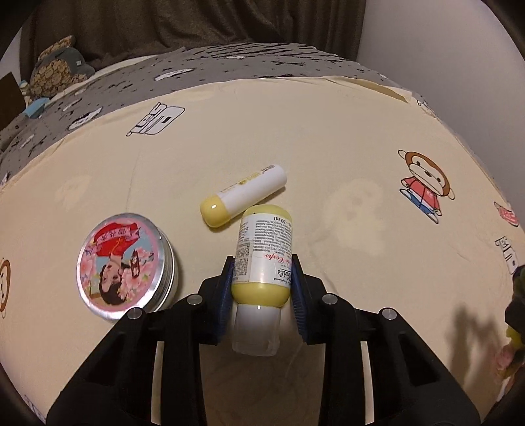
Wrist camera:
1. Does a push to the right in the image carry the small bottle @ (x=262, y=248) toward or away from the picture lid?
away from
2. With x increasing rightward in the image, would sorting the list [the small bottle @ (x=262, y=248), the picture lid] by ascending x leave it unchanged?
no
